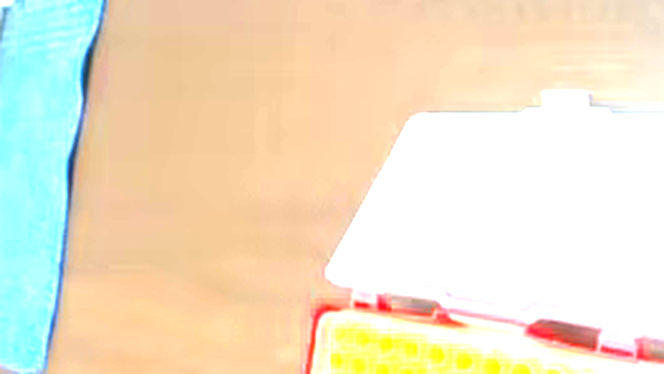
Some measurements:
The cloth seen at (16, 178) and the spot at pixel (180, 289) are 16.5 centimetres apart.
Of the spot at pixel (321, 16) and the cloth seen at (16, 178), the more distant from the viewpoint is the cloth seen at (16, 178).
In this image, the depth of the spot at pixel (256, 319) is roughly 38.0 centimetres.
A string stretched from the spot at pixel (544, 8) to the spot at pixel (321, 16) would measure 10.5 centimetres.
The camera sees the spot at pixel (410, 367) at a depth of 26.8 centimetres.
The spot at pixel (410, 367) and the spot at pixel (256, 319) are 12.7 centimetres apart.
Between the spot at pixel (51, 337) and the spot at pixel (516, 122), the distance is 29.2 centimetres.
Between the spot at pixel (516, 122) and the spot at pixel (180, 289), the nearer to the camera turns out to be the spot at pixel (516, 122).
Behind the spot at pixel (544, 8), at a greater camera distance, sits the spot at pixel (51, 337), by 13.5 centimetres.
